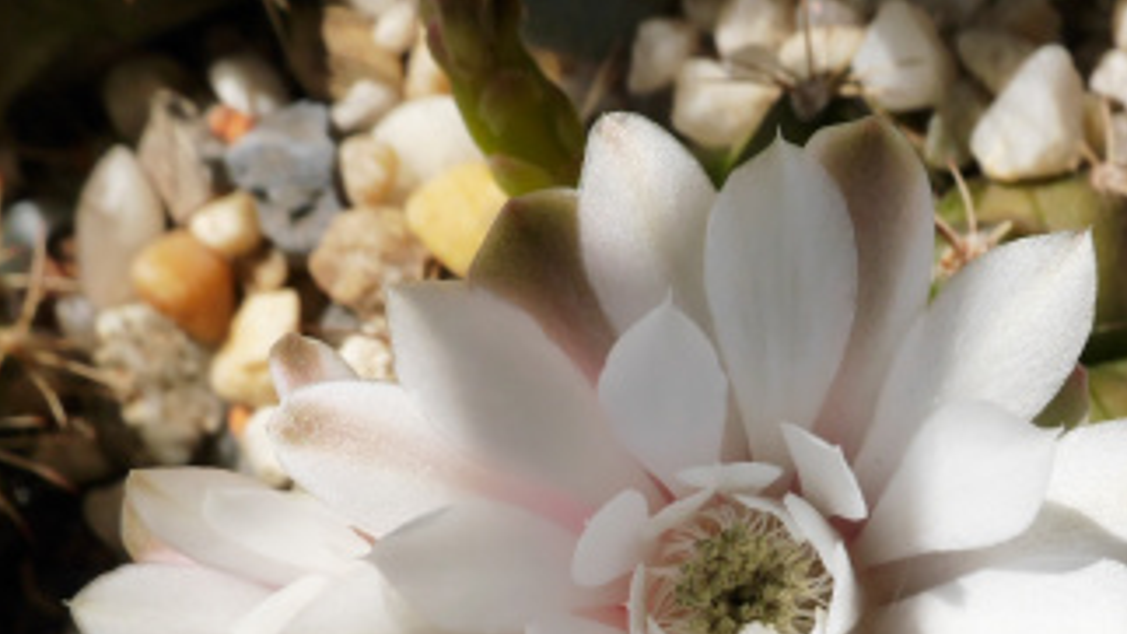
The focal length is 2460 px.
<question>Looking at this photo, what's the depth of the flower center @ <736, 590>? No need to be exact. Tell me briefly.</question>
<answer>Roughly 15 cm.</answer>
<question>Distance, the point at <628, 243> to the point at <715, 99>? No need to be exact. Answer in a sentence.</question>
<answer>It's about 8 cm.</answer>
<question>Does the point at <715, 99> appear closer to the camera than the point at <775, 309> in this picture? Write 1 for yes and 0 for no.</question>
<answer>0</answer>
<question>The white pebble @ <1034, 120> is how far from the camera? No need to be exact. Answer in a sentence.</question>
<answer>It's about 19 cm away.</answer>
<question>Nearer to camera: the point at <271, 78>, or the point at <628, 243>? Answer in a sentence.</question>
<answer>That would be the point at <628, 243>.</answer>
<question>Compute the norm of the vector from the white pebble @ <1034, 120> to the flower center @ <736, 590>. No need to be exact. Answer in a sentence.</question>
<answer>That's roughly 6 cm.</answer>
